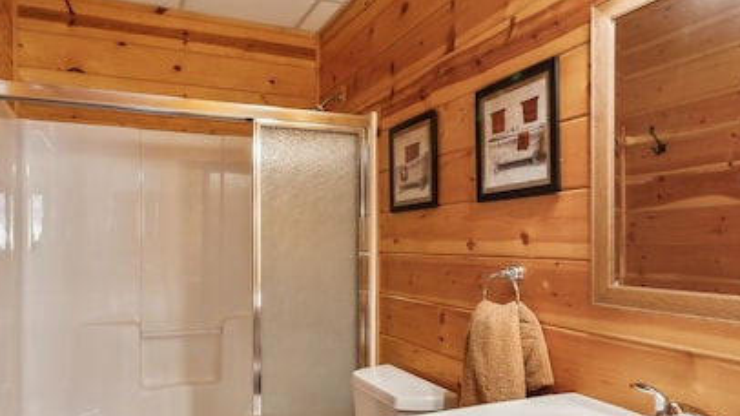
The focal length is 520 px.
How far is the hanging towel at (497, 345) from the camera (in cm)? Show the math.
Edge pixels: (488, 299), (493, 402)
Actual span ≈ 25.9 cm
Apparent span = √((493 - 488)² + (402 - 299)²) = 103 px
Depth = focal length · actual span / apparent span = 520 · 25.9 / 103 = 130.8 cm
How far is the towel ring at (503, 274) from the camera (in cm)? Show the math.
Edge pixels: (484, 280), (523, 280)
Actual span ≈ 10.8 cm
Apparent span = 523 - 484 = 39 px
Depth = focal length · actual span / apparent span = 520 · 10.8 / 39 = 144.0 cm
